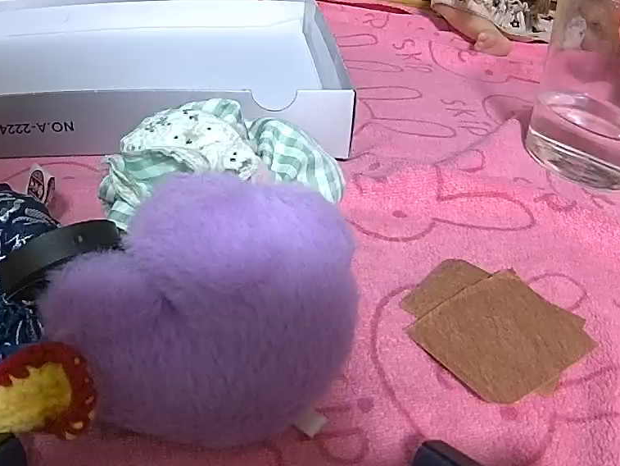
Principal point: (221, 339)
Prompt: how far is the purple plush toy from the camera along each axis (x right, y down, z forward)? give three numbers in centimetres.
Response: [-0.2, 0.7, 13.0]

